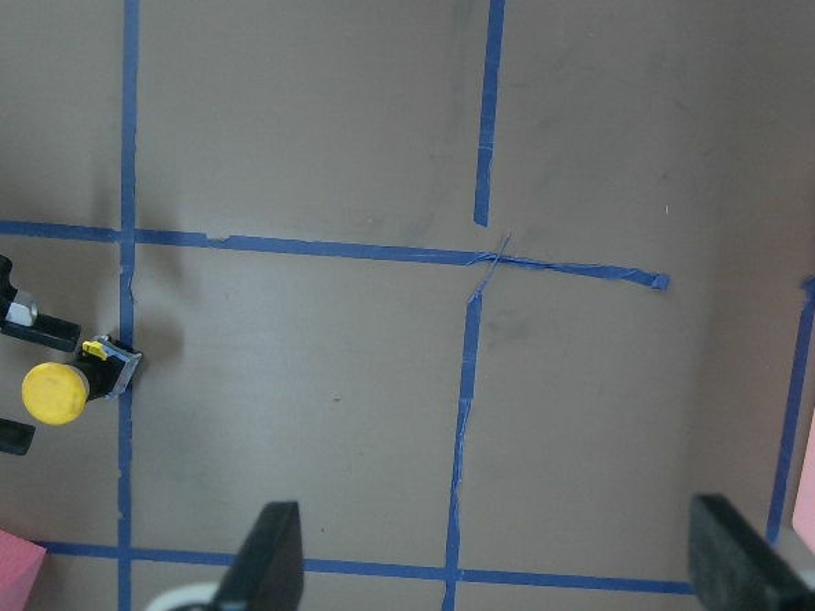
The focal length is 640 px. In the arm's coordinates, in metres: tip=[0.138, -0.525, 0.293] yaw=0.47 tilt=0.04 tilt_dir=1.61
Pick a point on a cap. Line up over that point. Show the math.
Cap: at (53, 387)
Going straight down, the gripper lands at: (458, 335)
Error right in the image ≈ -0.243 m
Error up in the image ≈ -0.012 m
Image right, in the arm's axes = (cos(yaw), sin(yaw)) = (cos(0.47), sin(0.47)) = (0.892, 0.453)
Image up, in the arm's axes = (-sin(yaw), cos(yaw)) = (-0.453, 0.892)
Move = error right × image right + error up × image up = -0.243 × (0.892, 0.453) + (-0.012) × (-0.453, 0.892) = (-0.211, -0.121) m
New position = tip + move = (0.138, -0.525) + (-0.211, -0.121) = (-0.073, -0.646) m
Length of the move = √((-0.211)² + (-0.121)²) = 0.243 m
Lined up to begin with (within 0.02 m)? 0.243 ≥ 0.02, so no
